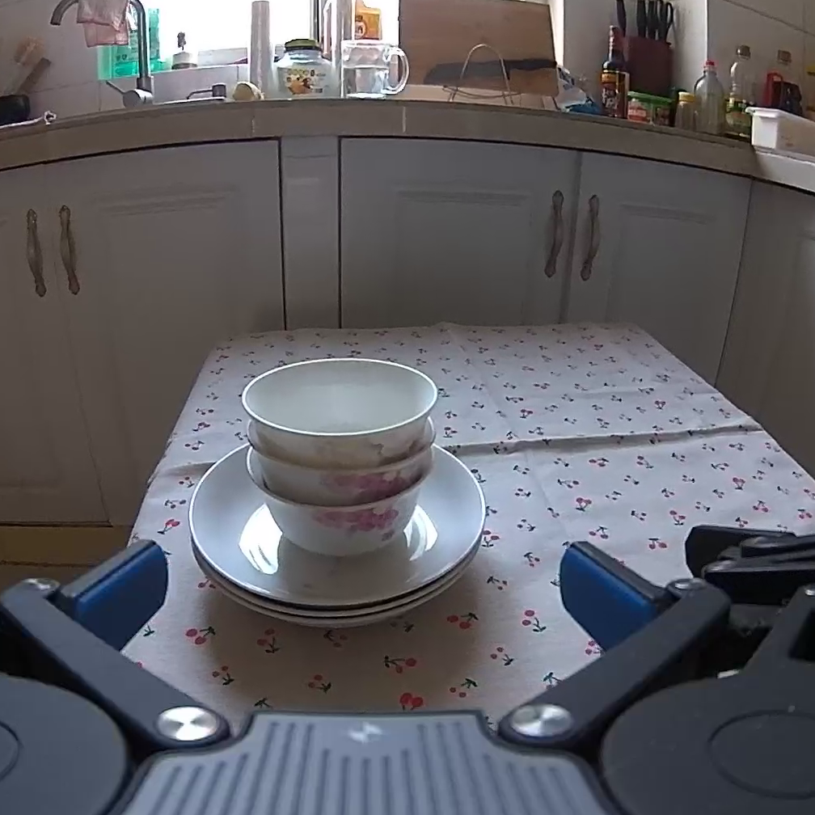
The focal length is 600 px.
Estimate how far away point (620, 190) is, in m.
0.896
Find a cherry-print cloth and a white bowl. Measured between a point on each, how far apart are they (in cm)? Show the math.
Cherry-print cloth: at (584, 432), depth ≈ 52.6 cm
White bowl: at (351, 413), depth ≈ 36.5 cm
Difference in the image plane ≈ 20.9 cm
Depth difference = 52.6 - 36.5 = 16.1 cm
Straight-line distance = sqrt(difference in the image plane^2 + depth difference^2) = sqrt(20.9^2 + 16.1^2) = 26.4 cm
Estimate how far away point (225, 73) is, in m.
1.203
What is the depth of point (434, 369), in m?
0.648
